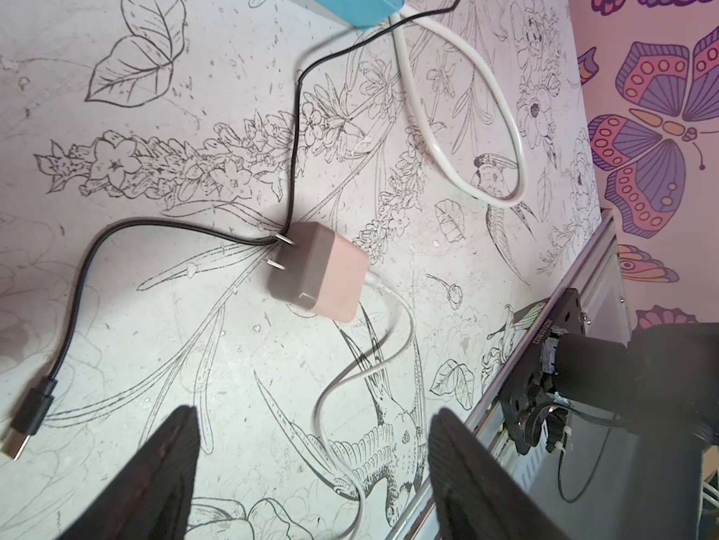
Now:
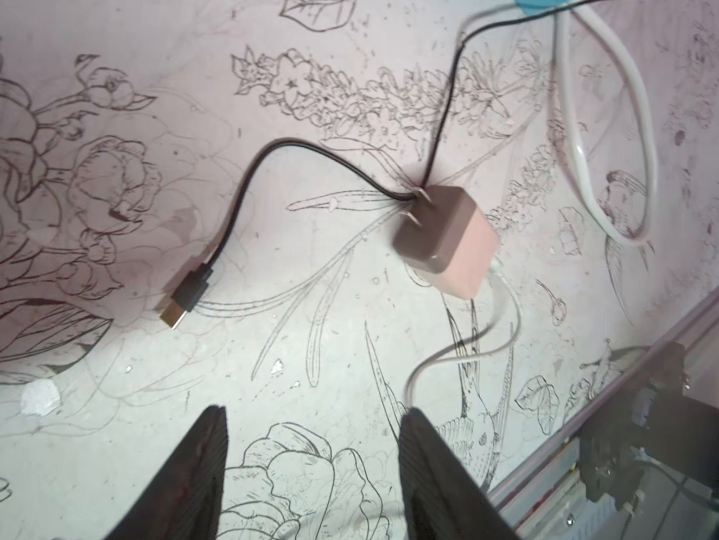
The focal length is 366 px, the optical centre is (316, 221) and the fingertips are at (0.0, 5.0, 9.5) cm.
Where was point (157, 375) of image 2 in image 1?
[14, 509]
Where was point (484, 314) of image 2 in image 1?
[380, 323]
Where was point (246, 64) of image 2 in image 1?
[55, 160]
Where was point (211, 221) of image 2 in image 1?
[48, 329]
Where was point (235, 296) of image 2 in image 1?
[94, 395]
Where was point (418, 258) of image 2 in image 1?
[289, 298]
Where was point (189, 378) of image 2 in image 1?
[56, 498]
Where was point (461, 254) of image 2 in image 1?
[328, 285]
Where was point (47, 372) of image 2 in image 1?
out of view
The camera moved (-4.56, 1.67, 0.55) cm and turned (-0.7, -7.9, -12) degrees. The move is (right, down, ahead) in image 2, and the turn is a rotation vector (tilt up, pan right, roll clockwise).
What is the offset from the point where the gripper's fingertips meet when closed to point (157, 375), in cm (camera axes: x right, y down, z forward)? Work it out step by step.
Same point in image 1: (14, 509)
Lens distortion: small
Corrected for the turn = (14, 509) rotated by (0.7, 7.9, 12) degrees = (47, 417)
Parallax in x = 47 - 157 = -110 px
Pixels from centre = 47 - 316 = -269 px
Depth = (focal length * move right - pixels from centre * move ahead) / parallax = (366 * (-4.56) - (-269) * 0.55) / (-110) = (-1668.96 - (-147.95)) / (-110) = -1521.01 / (-110) = 13.8 cm
Right of the camera ≈ -6.0 cm
Down from the camera ≈ 5.4 cm
From the fingertips = (right, down, depth) - fingertips = (-6.0, 5.4, 13.8) - (0.0, 5.0, 9.5) = (-6.0, 0.4, 4.3) cm
Is that point where the fingertips would close? no
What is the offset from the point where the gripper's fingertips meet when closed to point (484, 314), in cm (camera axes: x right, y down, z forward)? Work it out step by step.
Same point in image 1: (380, 323)
Lens distortion: small
Corrected for the turn = (380, 323) rotated by (0.7, 7.9, 12) degrees = (410, 338)
Parallax in x = 410 - 484 = -74 px
Pixels from centre = 410 - 316 = 94 px
Depth = (focal length * move right - pixels from centre * move ahead) / parallax = (366 * (-4.56) - 94 * 0.55) / (-74) = (-1668.96 - 51.7) / (-74) = -1720.66 / (-74) = 23.3 cm
Right of the camera ≈ 10.6 cm
Down from the camera ≈ 5.5 cm
From the fingertips = (right, down, depth) - fingertips = (10.6, 5.5, 23.3) - (0.0, 5.0, 9.5) = (10.6, 0.5, 13.8) cm
Is that point where the fingertips would close? no
